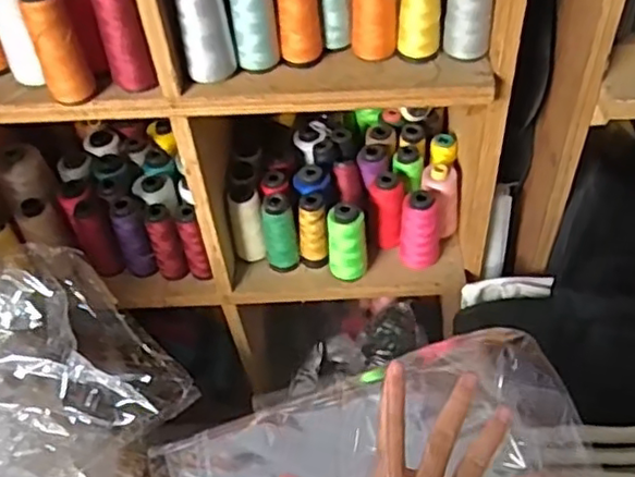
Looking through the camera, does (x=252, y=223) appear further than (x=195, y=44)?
Yes

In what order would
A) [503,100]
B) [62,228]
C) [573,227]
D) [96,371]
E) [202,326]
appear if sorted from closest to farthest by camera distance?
[96,371] < [503,100] < [573,227] < [62,228] < [202,326]

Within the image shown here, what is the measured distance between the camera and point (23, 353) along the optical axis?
2.380 ft

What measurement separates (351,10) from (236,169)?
1.000 ft

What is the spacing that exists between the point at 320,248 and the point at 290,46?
295 mm

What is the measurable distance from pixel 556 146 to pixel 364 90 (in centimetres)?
24.7

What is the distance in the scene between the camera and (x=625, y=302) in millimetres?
752

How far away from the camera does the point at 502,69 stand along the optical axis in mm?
710

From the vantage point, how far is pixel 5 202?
0.98 m

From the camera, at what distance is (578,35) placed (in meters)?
0.71

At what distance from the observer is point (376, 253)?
95.4 cm

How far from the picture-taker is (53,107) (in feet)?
2.34

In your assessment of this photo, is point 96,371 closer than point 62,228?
Yes

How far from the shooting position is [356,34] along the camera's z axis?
2.393 ft

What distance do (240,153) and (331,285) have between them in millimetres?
225

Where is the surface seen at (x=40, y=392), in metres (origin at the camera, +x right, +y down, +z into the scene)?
(-0.270, 0.151, 0.680)

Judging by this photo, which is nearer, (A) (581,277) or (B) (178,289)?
(A) (581,277)

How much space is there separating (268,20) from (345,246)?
30.7 cm

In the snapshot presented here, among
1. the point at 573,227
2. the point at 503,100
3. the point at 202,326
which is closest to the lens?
the point at 503,100

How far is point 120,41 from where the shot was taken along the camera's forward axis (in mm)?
678

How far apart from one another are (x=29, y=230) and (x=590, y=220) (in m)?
0.71

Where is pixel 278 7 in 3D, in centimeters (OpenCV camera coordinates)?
(-3.8, -22.8, 69.7)

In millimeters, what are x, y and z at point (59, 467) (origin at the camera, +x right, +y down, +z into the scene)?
(-241, 215, 645)
